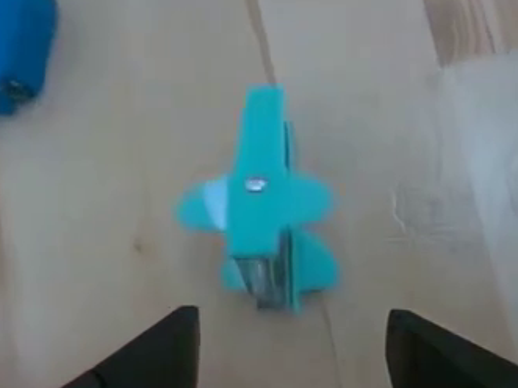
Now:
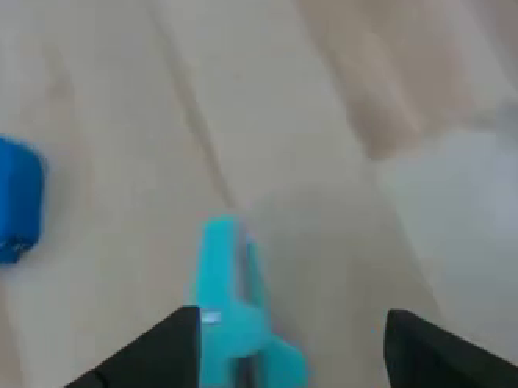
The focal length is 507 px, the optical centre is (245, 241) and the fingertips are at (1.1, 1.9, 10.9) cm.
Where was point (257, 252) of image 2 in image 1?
[296, 139]
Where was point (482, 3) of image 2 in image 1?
out of view
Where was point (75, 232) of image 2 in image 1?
[81, 89]
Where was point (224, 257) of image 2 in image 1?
[281, 122]
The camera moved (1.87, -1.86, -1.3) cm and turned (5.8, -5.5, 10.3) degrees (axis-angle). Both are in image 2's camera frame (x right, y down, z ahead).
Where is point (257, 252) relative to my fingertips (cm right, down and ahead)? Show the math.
In image 1: (296, 139)
Lens distortion: small
Corrected for the turn = (296, 139) rotated by (-5.8, 5.5, -10.3) degrees = (330, 179)
Disparity in x = 330 - 257 = 73 px
Pixels from centre = 330 - 245 = 85 px
Depth = (focal length * move right - pixels from centre * move ahead) / disparity = (507 * 1.87 - 85 * (-1.3)) / 73 = (948.09 - (-110.5)) / 73 = 1058.59 / 73 = 14.5 cm
Right of the camera = (x - centre x) * depth / focal length = (257 - 245) * 14.5 / 507 = 0.3 cm
Down from the camera = (y - centre y) * depth / focal length = (252 - 241) * 14.5 / 507 = 0.3 cm
Offset = (right, down, depth) - fingertips = (0.3, 0.3, 14.5) - (1.1, 1.9, 10.9) = (-0.8, -1.6, 3.6) cm
Between the fingers? no
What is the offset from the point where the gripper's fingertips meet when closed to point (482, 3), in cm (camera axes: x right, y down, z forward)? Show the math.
In image 1: out of view, so can't triangulate
Depth ~ 13.0 cm
Right of the camera ~ 6.2 cm
Down from the camera ~ -6.2 cm
Offset = (right, down, depth) - fingertips = (6.2, -6.2, 13.0) - (1.1, 1.9, 10.9) = (5.1, -8.1, 2.1) cm
Between the fingers? no
